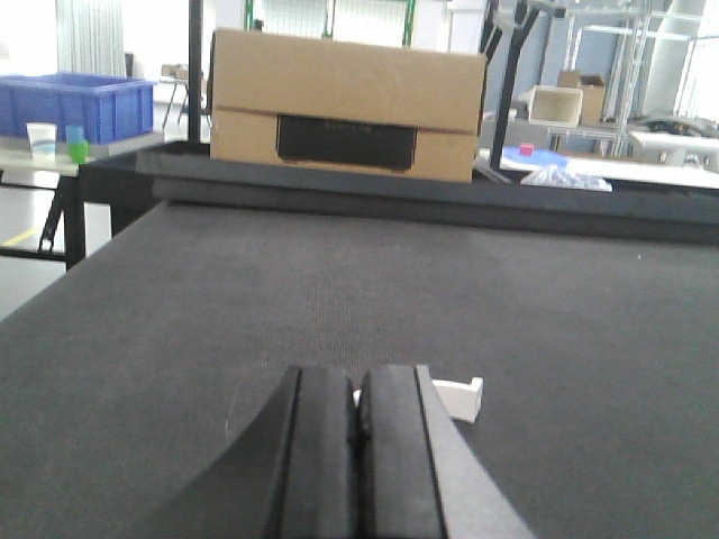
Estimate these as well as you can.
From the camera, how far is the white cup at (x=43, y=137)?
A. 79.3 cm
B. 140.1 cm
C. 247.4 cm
B.
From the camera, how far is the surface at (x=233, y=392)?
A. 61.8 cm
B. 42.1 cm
B.
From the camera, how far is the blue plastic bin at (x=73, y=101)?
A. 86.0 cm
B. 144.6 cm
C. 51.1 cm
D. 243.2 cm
B.
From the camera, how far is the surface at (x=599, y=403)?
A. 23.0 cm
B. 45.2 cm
B.
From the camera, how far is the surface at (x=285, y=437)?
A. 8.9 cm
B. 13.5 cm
A.
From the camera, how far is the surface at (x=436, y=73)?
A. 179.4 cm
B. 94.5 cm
B.
